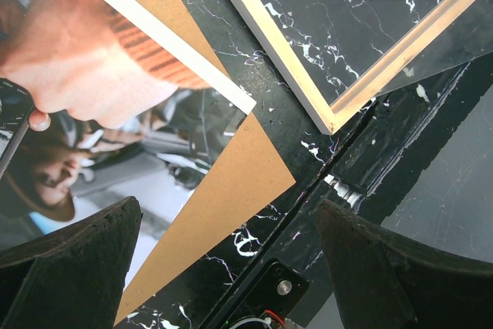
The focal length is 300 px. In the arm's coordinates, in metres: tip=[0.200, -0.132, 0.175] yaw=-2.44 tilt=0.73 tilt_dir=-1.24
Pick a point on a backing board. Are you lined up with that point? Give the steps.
Backing board: pixel (221, 205)
Spot straight below the gripper: (181, 154)
Error right in the picture ~ 0.041 m
Error up in the picture ~ -0.058 m
Picture right, in the arm's axes = (cos(yaw), sin(yaw)) = (cos(-2.44), sin(-2.44)) = (-0.764, -0.645)
Picture up, in the arm's axes = (-sin(yaw), cos(yaw)) = (0.645, -0.764)
Move = error right * picture right + error up * picture up = 0.041 * (-0.764, -0.645) + (-0.058) * (0.645, -0.764) = (-0.069, 0.018) m
Target = tip + move = (0.200, -0.132) + (-0.069, 0.018) = (0.131, -0.114) m
Length of the move = sqrt((-0.069)**2 + 0.018**2) = 0.071 m
Lined up (within 0.02 m)? 0.071 >= 0.02, so no
